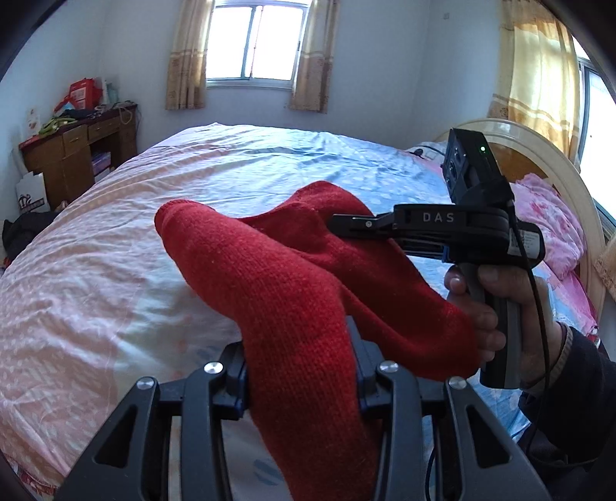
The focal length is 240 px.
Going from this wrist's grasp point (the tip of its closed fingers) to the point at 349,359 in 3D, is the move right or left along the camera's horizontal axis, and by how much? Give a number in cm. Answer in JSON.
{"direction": "right", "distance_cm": 1.8}

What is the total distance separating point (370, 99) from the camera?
1.831 meters

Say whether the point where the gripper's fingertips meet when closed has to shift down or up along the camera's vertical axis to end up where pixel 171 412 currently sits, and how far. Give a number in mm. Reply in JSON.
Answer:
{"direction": "down", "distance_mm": 18}

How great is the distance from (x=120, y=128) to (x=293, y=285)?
7.770ft

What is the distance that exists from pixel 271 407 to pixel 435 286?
0.323m

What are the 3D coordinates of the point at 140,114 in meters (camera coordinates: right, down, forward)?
(-1.585, -1.471, 1.580)

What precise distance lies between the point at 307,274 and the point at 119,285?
0.247m

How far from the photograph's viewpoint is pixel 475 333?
0.141m

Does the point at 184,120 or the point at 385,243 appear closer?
the point at 385,243

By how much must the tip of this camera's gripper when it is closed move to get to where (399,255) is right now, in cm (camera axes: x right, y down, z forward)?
(7.8, -4.1, 4.3)

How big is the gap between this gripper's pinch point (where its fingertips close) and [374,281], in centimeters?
6.0

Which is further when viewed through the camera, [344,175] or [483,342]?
[344,175]

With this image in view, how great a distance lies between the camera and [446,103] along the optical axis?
4.607ft

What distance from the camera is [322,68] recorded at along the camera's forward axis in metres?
1.551

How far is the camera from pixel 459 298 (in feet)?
0.496

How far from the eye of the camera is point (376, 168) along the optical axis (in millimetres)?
783

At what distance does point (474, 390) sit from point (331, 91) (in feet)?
7.830

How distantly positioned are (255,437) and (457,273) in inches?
7.90

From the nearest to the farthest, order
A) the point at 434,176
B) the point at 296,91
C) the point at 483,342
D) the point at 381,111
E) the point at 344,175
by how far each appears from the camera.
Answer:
the point at 483,342 → the point at 344,175 → the point at 434,176 → the point at 296,91 → the point at 381,111

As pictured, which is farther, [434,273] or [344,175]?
[344,175]

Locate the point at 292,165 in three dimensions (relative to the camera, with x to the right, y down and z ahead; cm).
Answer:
(-2.5, -27.6, 63.4)

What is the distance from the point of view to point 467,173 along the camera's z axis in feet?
0.448

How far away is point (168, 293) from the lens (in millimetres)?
228

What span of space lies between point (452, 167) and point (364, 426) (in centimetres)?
19.1

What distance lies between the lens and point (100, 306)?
0.617 ft

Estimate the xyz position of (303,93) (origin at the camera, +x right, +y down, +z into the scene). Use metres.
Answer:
(0.023, -1.508, 1.714)

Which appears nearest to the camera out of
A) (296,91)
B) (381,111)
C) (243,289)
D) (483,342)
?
(243,289)
